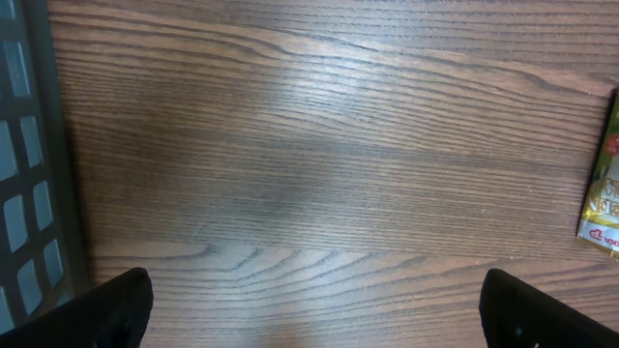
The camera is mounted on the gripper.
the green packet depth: 11 inches.
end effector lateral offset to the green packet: Right 10 inches.
